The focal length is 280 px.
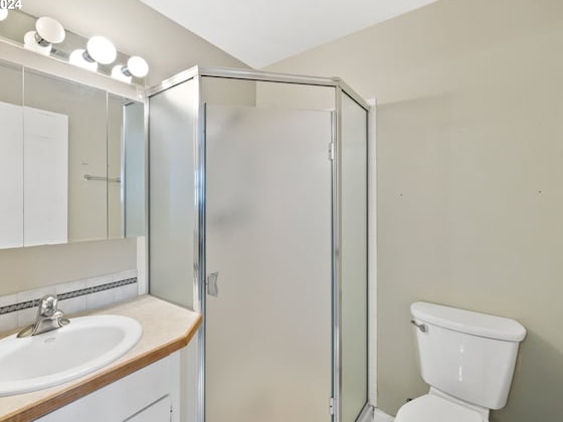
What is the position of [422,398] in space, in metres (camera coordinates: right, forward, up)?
(0.67, 1.26, -0.88)

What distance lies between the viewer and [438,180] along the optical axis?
148 centimetres

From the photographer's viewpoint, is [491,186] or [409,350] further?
[409,350]

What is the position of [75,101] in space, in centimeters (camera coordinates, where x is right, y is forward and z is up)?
(-94, 132, 50)

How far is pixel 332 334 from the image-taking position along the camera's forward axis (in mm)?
1404

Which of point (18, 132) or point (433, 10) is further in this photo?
point (433, 10)

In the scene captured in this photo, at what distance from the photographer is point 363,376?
1.67m

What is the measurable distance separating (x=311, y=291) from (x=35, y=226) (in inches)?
48.6

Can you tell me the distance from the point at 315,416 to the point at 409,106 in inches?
70.2

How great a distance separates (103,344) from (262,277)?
2.25ft

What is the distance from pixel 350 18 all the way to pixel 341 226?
128 centimetres

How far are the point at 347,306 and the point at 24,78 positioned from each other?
1.77 meters

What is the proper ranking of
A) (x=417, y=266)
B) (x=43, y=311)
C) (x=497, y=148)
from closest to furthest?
(x=43, y=311) → (x=497, y=148) → (x=417, y=266)

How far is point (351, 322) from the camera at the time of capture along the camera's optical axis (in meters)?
1.52

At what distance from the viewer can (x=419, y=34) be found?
1.53 meters

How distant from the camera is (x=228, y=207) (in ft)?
4.30

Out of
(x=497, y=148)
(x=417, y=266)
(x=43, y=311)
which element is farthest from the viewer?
(x=417, y=266)

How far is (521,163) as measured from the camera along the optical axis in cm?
125

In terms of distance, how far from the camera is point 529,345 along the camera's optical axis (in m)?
1.24

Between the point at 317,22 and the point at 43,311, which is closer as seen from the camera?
the point at 43,311

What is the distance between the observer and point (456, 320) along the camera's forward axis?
1.29 m

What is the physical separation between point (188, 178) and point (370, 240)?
1129 millimetres

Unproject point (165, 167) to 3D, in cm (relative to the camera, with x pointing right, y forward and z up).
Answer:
(-59, 145, 22)
